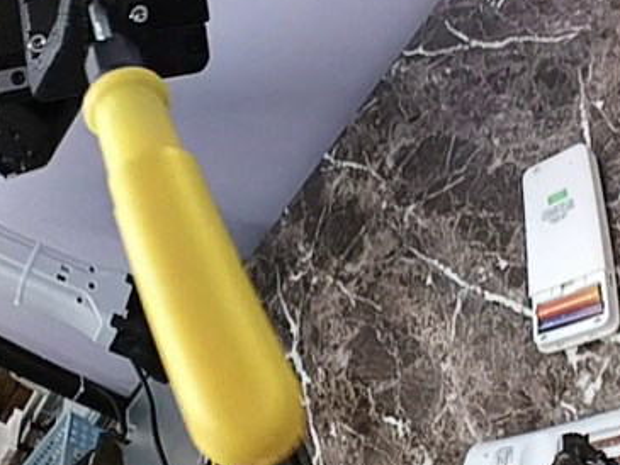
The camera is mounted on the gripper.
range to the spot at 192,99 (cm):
69.2
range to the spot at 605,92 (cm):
38.4
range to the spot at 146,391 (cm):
77.5
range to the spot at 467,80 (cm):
54.1
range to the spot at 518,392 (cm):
33.0
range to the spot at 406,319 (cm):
44.7
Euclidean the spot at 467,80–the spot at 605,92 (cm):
17.6
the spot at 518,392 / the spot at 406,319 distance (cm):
13.2
